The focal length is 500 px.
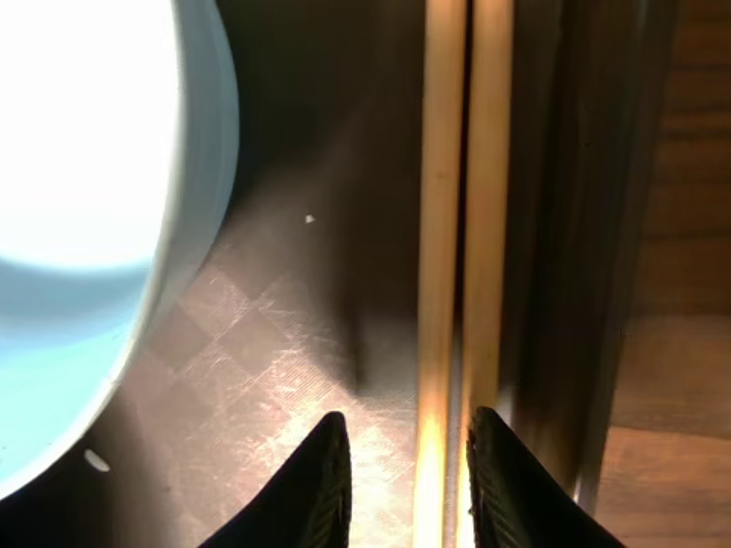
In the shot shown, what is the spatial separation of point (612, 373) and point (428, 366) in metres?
0.040

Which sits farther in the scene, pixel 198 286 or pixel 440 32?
pixel 198 286

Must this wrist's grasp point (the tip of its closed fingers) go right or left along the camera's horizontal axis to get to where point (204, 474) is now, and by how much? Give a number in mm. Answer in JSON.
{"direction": "left", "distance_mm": 45}

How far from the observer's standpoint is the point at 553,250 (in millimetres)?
99

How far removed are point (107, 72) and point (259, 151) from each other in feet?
0.110

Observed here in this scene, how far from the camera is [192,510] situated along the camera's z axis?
0.404 feet

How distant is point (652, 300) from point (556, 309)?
2.0cm

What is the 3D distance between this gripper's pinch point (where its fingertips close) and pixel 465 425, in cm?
1.8

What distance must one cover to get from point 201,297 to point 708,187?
0.351ft

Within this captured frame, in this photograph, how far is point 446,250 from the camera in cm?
9.7

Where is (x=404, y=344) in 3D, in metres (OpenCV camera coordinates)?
(0.009, 0.015, 0.106)

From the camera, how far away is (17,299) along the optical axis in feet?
0.357

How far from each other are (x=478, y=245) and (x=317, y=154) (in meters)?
0.037

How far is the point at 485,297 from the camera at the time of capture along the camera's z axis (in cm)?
9.8

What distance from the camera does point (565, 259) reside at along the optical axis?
99 millimetres

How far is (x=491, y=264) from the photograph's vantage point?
0.097 metres

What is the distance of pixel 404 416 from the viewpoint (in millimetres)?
110

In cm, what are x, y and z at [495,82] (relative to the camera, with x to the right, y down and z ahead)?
(2.4, -3.5, 9.0)

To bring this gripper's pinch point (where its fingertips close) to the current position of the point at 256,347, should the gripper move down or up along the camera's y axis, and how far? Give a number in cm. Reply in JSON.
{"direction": "up", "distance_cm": 1.8}

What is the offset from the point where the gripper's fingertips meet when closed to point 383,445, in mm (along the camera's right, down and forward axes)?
(-3, 5, 18)

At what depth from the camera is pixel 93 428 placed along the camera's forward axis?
12.1 cm

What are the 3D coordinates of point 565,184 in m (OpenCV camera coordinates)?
(0.040, -0.018, 0.096)

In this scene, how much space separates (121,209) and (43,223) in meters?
0.017
